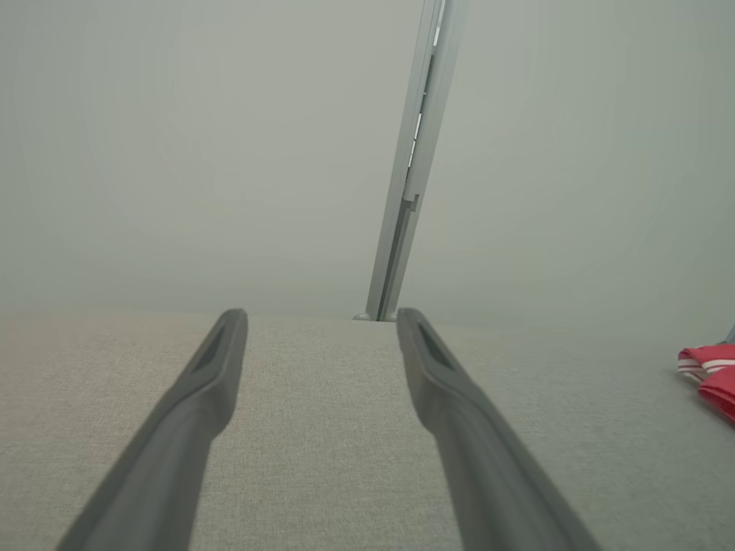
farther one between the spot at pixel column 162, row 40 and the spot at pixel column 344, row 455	the spot at pixel column 162, row 40
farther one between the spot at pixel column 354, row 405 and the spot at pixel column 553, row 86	the spot at pixel column 553, row 86
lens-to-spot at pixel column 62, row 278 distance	63.3 cm
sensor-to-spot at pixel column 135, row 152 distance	58.1 cm
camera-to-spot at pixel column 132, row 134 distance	56.8 cm
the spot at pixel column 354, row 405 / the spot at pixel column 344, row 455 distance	5.5 cm
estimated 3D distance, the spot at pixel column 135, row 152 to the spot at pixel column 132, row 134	3.0 cm
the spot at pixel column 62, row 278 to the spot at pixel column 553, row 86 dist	96.2 cm
